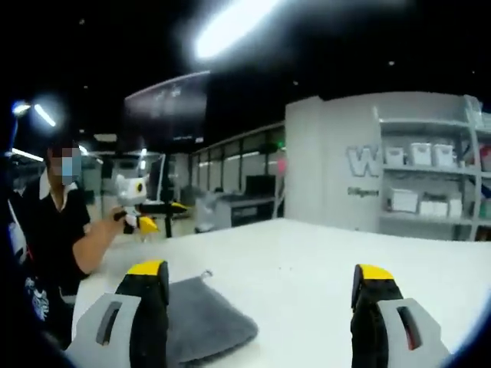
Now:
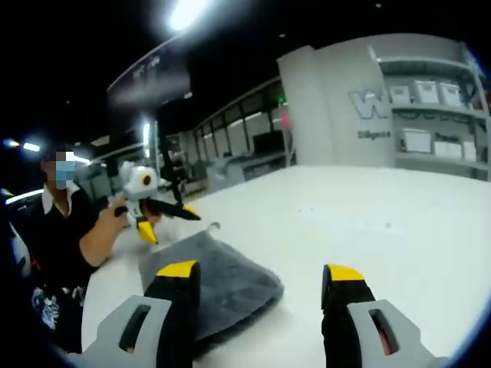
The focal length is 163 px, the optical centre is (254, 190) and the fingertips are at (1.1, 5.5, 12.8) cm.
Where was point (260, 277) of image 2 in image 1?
[241, 321]
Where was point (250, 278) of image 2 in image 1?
[232, 321]
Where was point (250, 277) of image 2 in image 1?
[232, 320]
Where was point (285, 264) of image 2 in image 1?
[263, 314]
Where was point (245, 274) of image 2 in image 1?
[228, 316]
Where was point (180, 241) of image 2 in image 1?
[177, 282]
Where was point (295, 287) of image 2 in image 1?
[269, 332]
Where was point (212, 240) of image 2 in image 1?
[204, 286]
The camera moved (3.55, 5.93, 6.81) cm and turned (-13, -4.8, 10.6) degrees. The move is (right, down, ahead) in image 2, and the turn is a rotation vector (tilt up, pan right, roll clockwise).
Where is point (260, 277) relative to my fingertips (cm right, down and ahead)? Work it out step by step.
Match in image 1: (241, 321)
Lens distortion: too large to triangulate
Depth ≈ 16.3 cm
Right of the camera ≈ 0.6 cm
Down from the camera ≈ 9.7 cm
From the fingertips = (right, down, depth) − fingertips = (0.6, 9.7, 16.3) − (1.1, 5.5, 12.8) = (-0.5, 4.2, 3.5) cm
Would closing now pinch that exact spot? no
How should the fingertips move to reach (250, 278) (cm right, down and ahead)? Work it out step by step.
Match in image 1: (232, 321)
Lens distortion: too large to triangulate
Depth ≈ 16.1 cm
Right of the camera ≈ -0.5 cm
Down from the camera ≈ 9.7 cm
From the fingertips = (right, down, depth) − fingertips = (-0.5, 9.7, 16.1) − (1.1, 5.5, 12.8) = (-1.6, 4.2, 3.3) cm
Would closing now pinch that exact spot? no
